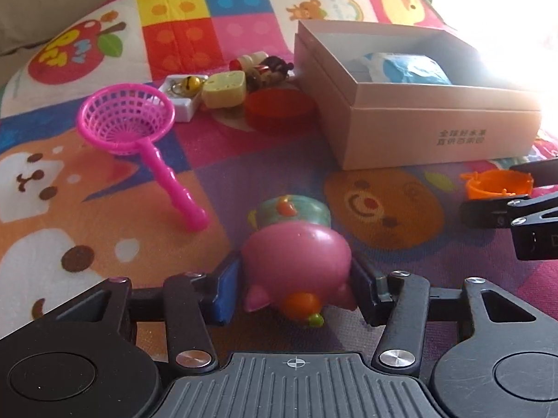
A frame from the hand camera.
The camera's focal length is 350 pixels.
Measuring distance in pixels from the image's bottom edge, which of the red lid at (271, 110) or the long handle is farther?
the red lid
To help someone find the pink pig-shaped toy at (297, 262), should I tell them to look right of the long handle in the image?
yes
With x counting up from the image's left edge, would assigning the long handle's x to the pink pig-shaped toy by mistake give an x that is too large or too small?
too small
